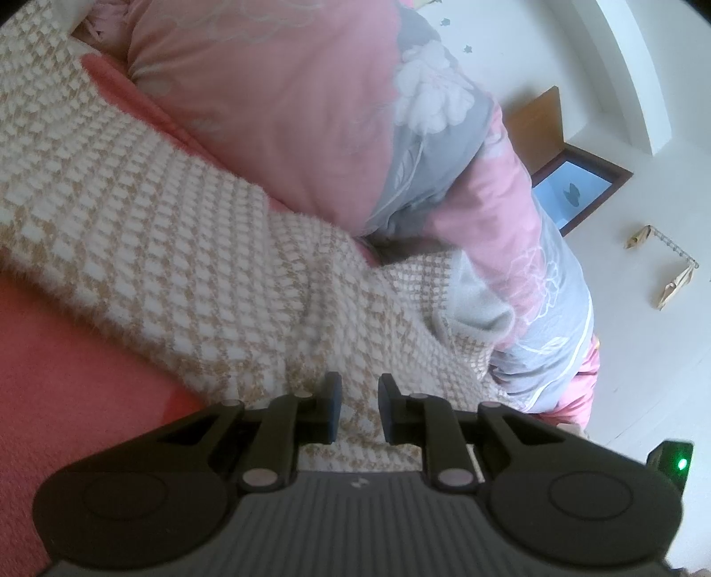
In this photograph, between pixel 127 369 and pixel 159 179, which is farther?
pixel 159 179

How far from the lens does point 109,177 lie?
0.123 m

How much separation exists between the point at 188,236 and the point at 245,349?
0.221 feet

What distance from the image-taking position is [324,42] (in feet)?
0.678

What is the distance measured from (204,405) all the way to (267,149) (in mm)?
212

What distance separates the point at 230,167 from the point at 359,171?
119mm

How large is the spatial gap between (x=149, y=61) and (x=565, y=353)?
67.7cm

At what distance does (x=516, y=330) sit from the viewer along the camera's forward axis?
0.437 meters

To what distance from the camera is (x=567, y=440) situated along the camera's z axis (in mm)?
67

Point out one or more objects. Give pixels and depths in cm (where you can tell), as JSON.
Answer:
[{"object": "coral-pink bed sheet", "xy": [57, 354]}, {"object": "fuzzy checked sweater", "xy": [178, 249], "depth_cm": 13.8}]

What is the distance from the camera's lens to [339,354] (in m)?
0.165

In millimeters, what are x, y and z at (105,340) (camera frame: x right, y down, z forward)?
(-88, 13, 91)

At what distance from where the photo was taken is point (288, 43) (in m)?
0.194

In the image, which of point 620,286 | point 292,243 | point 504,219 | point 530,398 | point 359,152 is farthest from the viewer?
point 620,286

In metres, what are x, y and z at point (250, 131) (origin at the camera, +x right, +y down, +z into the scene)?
(-0.086, -0.137, 0.230)

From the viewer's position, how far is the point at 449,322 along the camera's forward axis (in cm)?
40.3

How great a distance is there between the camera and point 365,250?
40.1 cm

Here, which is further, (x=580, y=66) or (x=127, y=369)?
(x=580, y=66)
